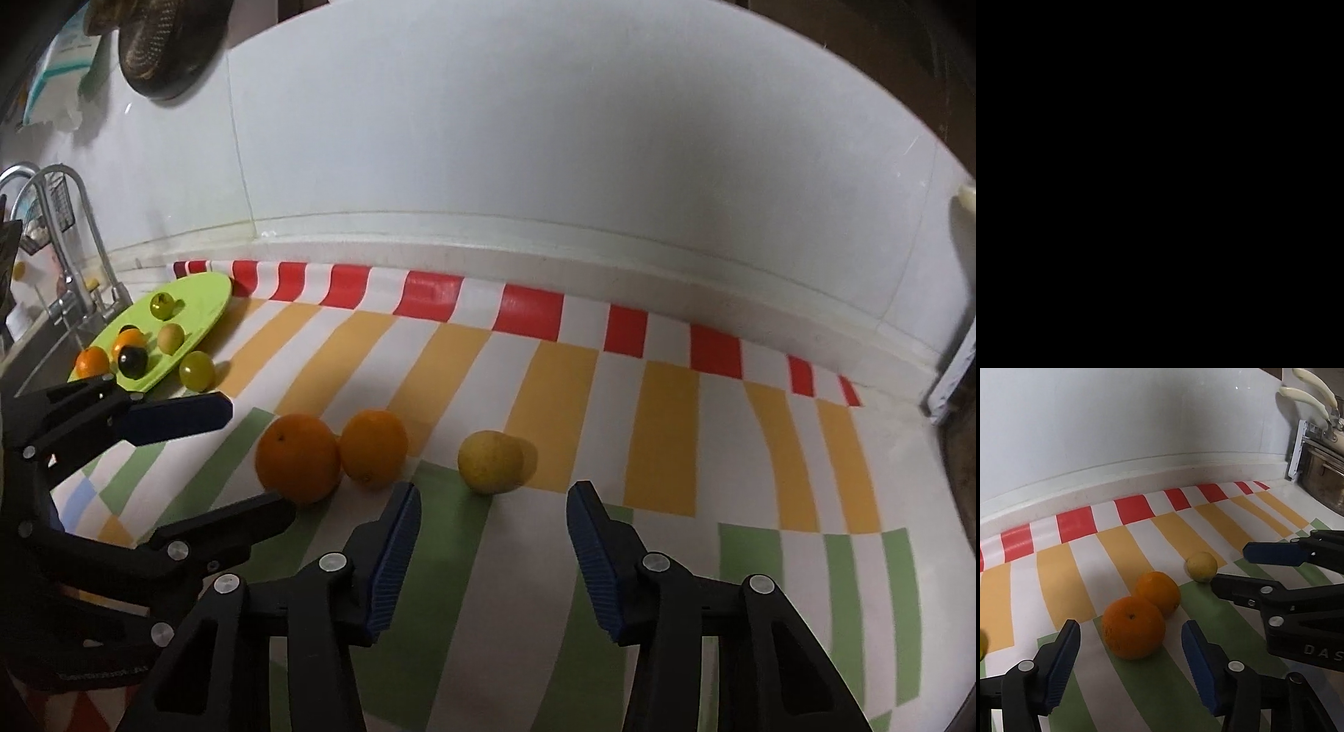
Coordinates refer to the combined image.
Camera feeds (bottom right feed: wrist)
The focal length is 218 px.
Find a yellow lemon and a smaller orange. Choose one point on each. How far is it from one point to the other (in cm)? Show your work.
Yellow lemon: at (1200, 566), depth ≈ 17.9 cm
Smaller orange: at (1159, 592), depth ≈ 15.3 cm
Gap across the image ≈ 4.4 cm
Depth gap = 17.9 - 15.3 = 2.6 cm
Straight-line distance = √(gap across the image² + depth gap²) = √(4.4² + 2.6²) = 5.1 cm
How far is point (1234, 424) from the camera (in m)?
0.28
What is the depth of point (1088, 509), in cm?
25.6
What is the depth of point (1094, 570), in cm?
20.5
